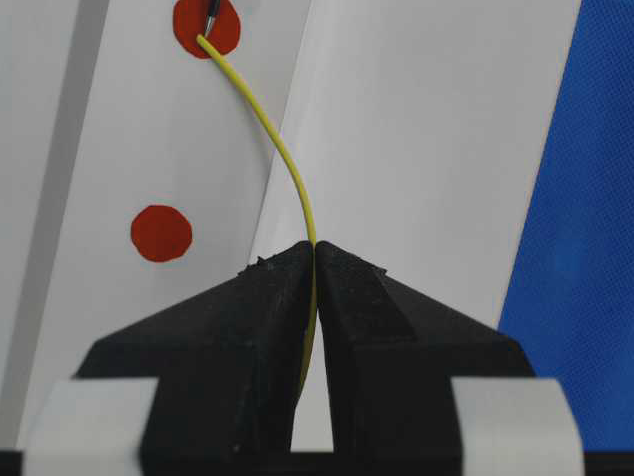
range to the spot at (92, 330): 7 in.
further back: the spot at (107, 290) or the spot at (625, 252): The spot at (625, 252).
far object the spot at (440, 133) vs the spot at (236, 246): The spot at (440, 133).
depth to the spot at (516, 237): 9 in.
distance camera to the spot at (254, 69): 7 in.
3D distance between the spot at (440, 133) and the spot at (254, 69): 3 in.
the spot at (516, 237)–the spot at (107, 290) distance: 5 in.
